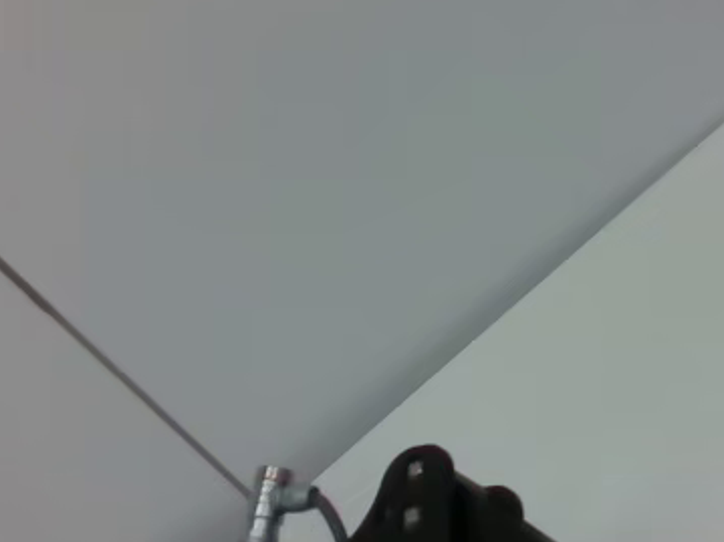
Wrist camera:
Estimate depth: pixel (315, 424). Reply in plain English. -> Pixel (315, 424) sits 0.71 m from the camera.
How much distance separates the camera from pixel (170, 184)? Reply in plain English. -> The depth of pixel (170, 184) is 0.64 m.
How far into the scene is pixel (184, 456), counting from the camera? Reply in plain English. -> Pixel (184, 456) lies at roughly 0.69 m from the camera.
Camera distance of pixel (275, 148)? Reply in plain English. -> Pixel (275, 148) is at a depth of 0.65 m.
